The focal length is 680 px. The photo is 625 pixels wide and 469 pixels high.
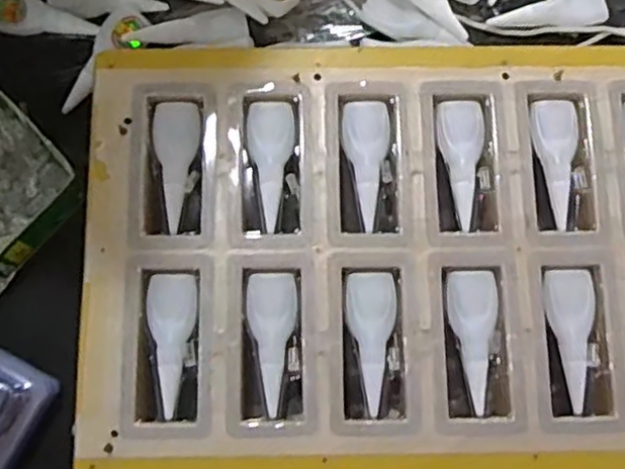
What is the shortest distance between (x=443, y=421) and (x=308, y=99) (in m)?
0.22

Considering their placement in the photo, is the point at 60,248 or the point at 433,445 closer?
the point at 433,445

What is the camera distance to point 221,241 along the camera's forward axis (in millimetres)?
426

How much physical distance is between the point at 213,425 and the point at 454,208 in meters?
0.20

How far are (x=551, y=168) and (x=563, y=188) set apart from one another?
0.050 ft

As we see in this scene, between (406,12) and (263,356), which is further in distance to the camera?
(406,12)

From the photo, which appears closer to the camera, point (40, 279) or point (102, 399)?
point (102, 399)

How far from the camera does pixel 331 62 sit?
1.485 ft

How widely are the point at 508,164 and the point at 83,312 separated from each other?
0.928ft

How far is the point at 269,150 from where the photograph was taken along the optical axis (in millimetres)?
443

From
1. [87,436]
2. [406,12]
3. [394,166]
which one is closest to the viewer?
[87,436]

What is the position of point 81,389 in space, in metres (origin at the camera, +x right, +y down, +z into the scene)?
(-0.139, 0.093, 0.408)

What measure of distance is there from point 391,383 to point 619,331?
0.14 m

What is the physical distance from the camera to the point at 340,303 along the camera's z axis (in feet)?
1.38

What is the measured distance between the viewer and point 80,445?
1.301 feet

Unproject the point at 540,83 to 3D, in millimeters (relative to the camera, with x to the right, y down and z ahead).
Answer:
(150, -99, 452)

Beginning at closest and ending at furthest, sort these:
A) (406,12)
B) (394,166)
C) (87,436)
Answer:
(87,436), (394,166), (406,12)

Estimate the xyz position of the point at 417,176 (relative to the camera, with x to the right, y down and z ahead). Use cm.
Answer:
(6.7, -3.7, 43.7)

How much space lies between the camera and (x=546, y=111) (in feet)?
1.48

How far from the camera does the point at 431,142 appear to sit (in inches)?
17.42

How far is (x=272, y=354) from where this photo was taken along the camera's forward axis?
0.42 metres

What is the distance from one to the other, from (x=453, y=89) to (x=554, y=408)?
21.1 centimetres

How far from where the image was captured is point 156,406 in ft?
1.33
